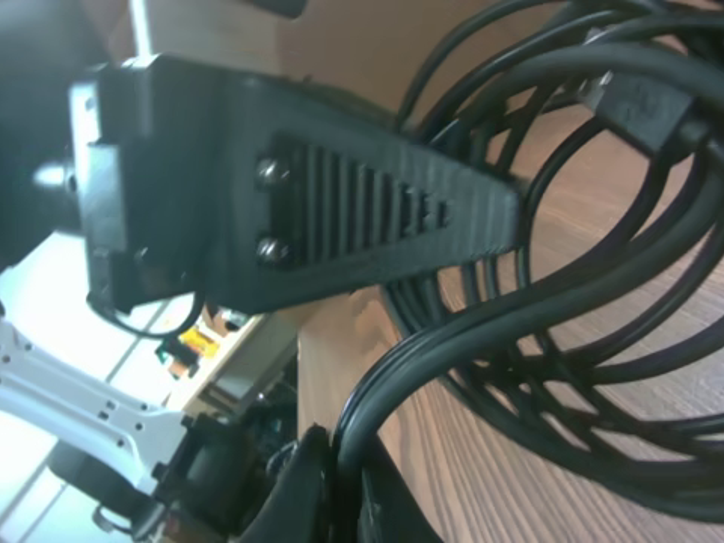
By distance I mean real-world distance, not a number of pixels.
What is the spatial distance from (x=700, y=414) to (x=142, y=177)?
0.957 feet

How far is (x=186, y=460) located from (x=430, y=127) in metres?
0.38

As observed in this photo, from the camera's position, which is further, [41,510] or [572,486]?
[41,510]

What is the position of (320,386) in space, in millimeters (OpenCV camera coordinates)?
(-61, 168, 710)

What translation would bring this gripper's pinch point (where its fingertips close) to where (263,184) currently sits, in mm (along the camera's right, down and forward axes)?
(-21, -56, 28)

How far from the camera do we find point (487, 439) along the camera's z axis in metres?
0.38

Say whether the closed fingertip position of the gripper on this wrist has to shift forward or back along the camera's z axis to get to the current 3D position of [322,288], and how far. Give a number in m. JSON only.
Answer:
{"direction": "forward", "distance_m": 0.033}

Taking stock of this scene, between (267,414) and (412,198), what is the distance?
2.25 metres

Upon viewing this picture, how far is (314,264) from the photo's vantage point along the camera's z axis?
126 mm

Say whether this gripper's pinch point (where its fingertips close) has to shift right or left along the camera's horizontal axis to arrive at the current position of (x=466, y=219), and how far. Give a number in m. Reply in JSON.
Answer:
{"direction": "right", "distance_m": 0.027}

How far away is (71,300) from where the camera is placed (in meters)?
2.39

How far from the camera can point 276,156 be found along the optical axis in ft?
0.40

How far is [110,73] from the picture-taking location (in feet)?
0.37

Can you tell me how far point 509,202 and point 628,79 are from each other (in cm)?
3.2

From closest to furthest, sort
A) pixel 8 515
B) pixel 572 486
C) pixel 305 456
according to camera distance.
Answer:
pixel 305 456
pixel 572 486
pixel 8 515

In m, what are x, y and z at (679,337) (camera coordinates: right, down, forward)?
(0.193, 0.040, 0.302)

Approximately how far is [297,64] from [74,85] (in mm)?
794

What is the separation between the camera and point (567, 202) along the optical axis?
49.2cm

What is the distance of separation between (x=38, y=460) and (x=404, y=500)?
2.95 meters

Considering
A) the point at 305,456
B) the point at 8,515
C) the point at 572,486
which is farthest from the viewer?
the point at 8,515

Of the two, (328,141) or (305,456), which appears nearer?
(305,456)

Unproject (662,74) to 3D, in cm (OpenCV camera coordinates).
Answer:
(4.9, -3.2, 8.0)

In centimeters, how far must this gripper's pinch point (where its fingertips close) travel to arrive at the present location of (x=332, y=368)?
63.5

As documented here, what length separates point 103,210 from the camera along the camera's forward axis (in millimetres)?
120

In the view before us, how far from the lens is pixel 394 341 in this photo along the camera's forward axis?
0.61 meters

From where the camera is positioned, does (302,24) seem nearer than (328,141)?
No

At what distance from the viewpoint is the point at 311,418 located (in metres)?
0.67
